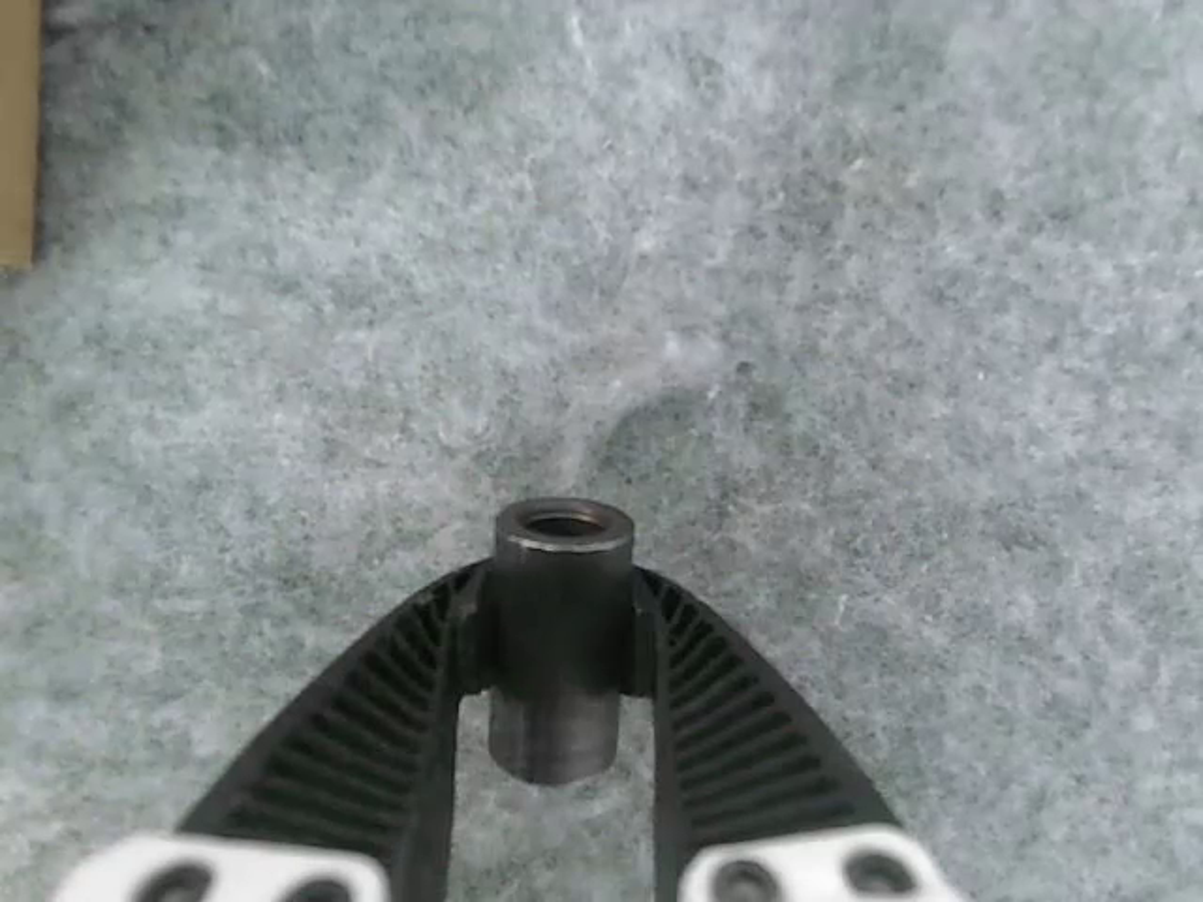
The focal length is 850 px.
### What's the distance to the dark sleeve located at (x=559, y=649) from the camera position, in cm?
11.0

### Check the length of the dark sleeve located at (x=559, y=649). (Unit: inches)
1.5

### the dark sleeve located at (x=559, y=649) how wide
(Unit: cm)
2.0

